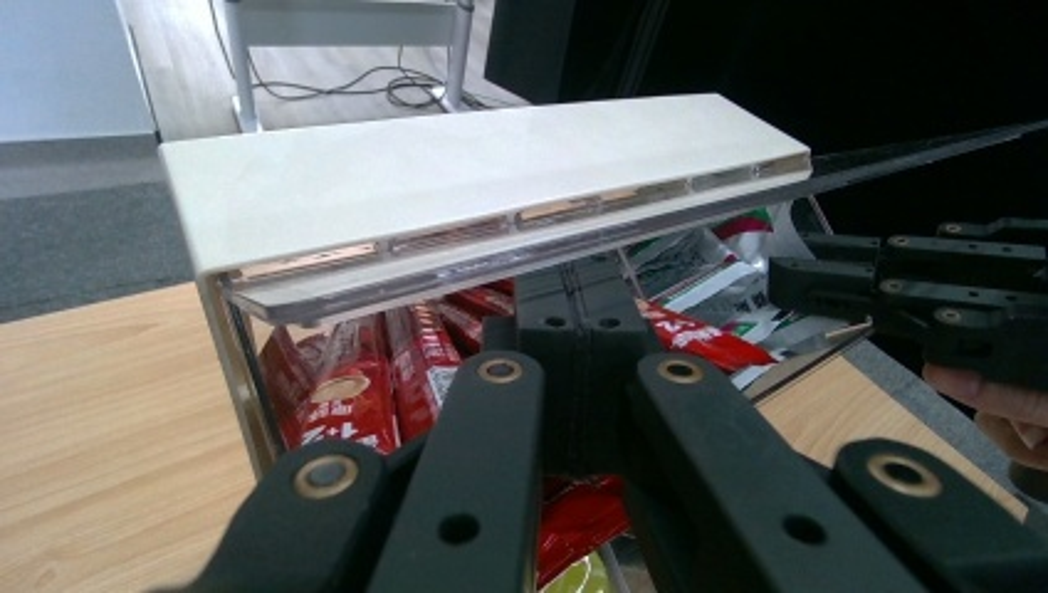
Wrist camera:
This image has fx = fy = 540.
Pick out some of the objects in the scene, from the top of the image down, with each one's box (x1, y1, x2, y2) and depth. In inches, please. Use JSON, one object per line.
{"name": "black cable", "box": [208, 0, 492, 109], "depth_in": 88.9}
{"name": "white storage box", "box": [161, 94, 811, 472], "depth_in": 5.7}
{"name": "red snack packet", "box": [445, 287, 514, 319], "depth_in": 8.1}
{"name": "red snack packet", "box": [638, 299, 776, 373], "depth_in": 6.2}
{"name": "red snack packet", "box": [435, 301, 482, 356], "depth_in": 7.4}
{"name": "red snack packet", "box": [386, 304, 462, 442], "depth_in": 6.2}
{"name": "red snack packet", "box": [260, 316, 400, 455], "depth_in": 5.8}
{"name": "red snack packet", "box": [536, 477, 630, 588], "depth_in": 5.5}

